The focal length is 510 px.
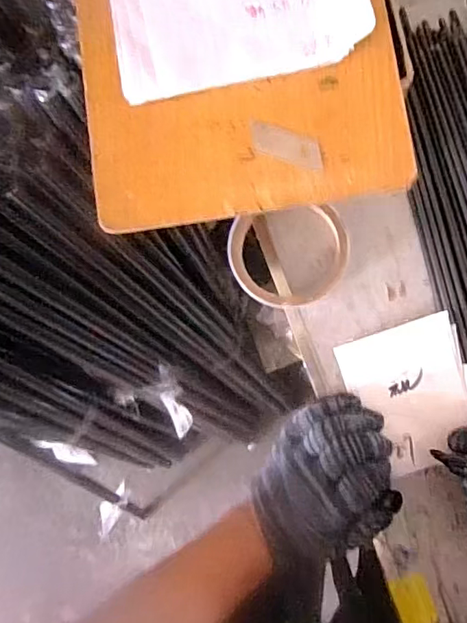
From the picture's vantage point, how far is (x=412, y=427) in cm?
38.5

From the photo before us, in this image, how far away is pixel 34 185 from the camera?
556 mm

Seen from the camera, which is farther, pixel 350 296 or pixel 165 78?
pixel 350 296

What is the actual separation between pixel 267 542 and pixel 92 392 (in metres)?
0.531

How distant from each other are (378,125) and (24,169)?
39.4 centimetres

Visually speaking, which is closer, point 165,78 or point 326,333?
point 165,78

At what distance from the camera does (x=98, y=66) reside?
0.316 metres

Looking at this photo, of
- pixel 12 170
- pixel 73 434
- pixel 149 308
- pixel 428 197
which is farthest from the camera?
pixel 73 434

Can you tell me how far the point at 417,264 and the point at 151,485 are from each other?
0.994m

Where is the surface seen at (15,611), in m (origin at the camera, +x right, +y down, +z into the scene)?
(-0.496, 0.689, 1.296)

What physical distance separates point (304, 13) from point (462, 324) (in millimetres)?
251

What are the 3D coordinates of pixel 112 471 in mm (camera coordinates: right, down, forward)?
(-263, 353, 1205)

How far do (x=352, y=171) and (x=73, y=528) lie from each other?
1239 millimetres

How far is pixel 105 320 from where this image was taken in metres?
0.734

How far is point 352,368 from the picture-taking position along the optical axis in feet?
1.302

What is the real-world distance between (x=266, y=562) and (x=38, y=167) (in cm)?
43.8

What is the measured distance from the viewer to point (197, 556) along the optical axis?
401 mm

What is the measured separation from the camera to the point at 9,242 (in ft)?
1.895

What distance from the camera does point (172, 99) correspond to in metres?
0.310

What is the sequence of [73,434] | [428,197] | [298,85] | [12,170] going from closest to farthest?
[298,85]
[428,197]
[12,170]
[73,434]

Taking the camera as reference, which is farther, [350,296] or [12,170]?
[12,170]

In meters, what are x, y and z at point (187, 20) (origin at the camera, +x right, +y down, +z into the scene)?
(-0.028, -0.180, 0.309)

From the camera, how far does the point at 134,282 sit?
730mm
